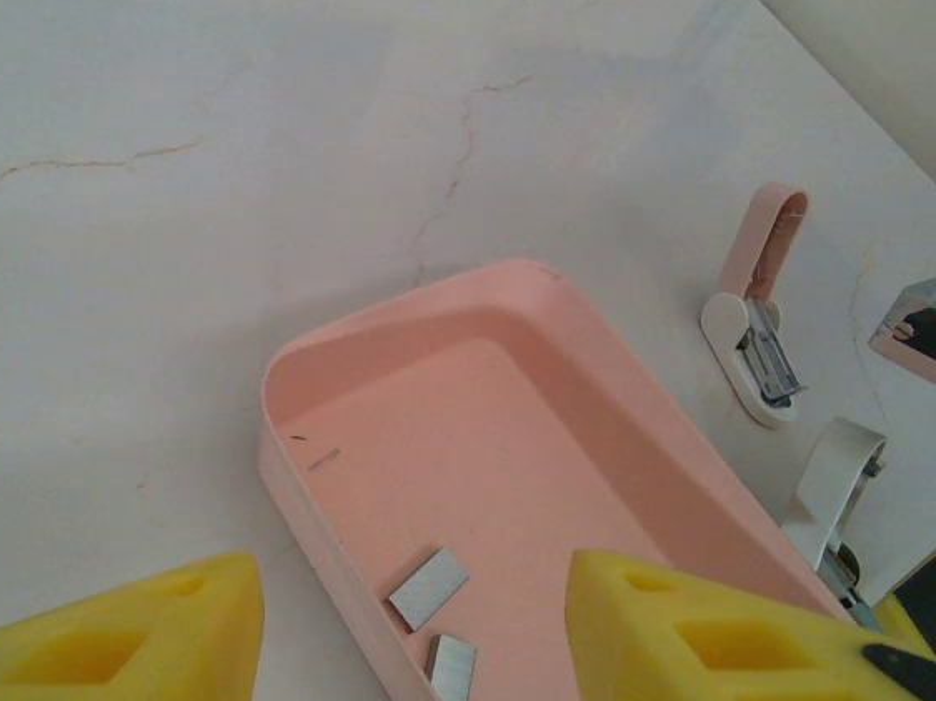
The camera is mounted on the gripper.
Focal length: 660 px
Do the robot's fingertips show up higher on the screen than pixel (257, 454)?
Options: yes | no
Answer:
no
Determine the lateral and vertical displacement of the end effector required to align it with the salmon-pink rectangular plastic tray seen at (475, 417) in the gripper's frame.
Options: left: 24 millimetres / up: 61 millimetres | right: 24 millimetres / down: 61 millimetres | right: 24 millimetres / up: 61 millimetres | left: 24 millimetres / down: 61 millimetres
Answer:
right: 24 millimetres / down: 61 millimetres
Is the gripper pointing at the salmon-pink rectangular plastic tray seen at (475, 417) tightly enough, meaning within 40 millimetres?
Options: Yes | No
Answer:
No
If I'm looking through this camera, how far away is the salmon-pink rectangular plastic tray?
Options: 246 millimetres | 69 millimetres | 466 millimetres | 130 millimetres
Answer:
246 millimetres
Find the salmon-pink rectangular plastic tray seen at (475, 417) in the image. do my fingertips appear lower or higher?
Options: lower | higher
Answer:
lower
